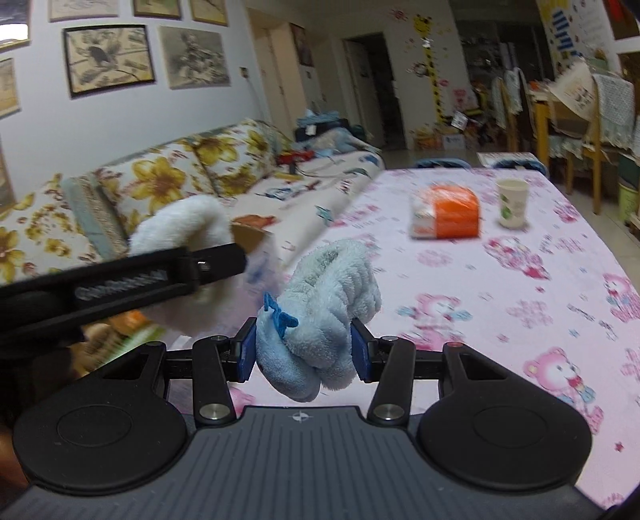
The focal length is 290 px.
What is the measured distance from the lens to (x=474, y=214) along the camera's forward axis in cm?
36.5

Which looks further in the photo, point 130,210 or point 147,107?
point 147,107

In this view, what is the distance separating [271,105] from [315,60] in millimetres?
1294

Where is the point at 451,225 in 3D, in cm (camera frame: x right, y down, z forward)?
(21.7, -3.9, 39.3)

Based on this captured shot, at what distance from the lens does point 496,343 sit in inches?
8.51

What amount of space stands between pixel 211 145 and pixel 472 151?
3084 mm

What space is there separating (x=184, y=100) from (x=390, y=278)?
4.804 ft

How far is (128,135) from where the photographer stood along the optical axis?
1.066m

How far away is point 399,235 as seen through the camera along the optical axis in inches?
18.19

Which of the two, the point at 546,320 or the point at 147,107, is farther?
the point at 147,107

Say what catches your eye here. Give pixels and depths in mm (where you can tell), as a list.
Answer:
- dark-blue bow [285,321]
- orange-and-white plastic packet [447,216]: 393 mm

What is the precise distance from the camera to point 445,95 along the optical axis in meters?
3.033

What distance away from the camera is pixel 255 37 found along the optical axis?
88.01 inches

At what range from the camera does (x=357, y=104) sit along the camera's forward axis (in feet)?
12.045

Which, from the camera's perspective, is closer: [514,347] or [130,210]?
[514,347]

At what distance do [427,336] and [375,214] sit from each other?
346 millimetres

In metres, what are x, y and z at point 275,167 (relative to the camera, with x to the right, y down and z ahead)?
(-0.147, -0.461, 1.557)

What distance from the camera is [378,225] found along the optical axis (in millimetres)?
511
